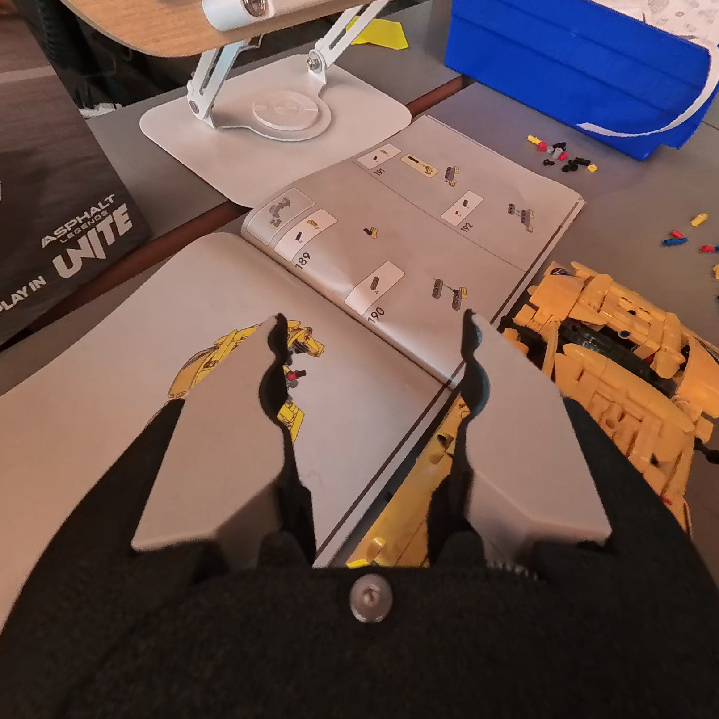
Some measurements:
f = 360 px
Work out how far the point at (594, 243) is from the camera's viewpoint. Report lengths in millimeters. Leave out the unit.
307
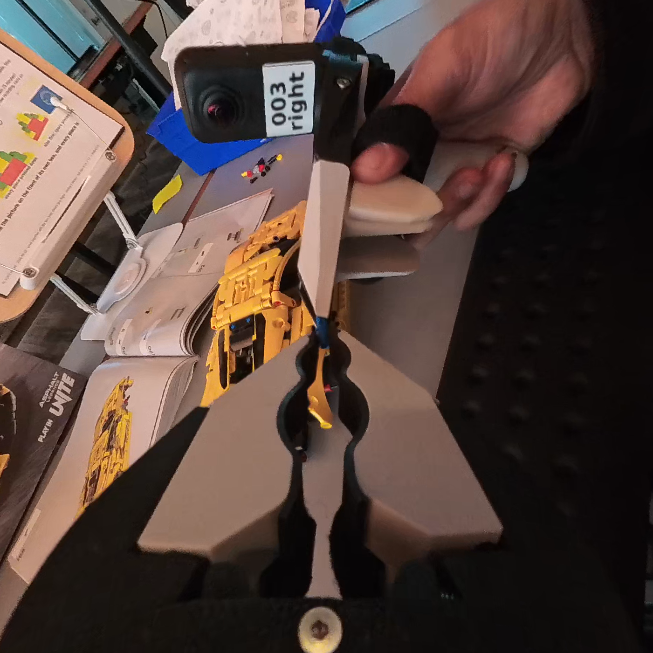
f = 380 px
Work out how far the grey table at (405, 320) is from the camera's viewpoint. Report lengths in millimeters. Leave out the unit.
291
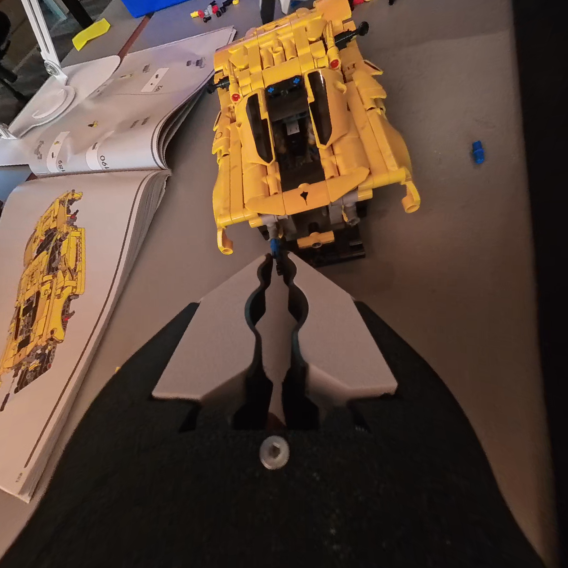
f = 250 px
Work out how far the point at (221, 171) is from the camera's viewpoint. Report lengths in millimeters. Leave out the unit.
159
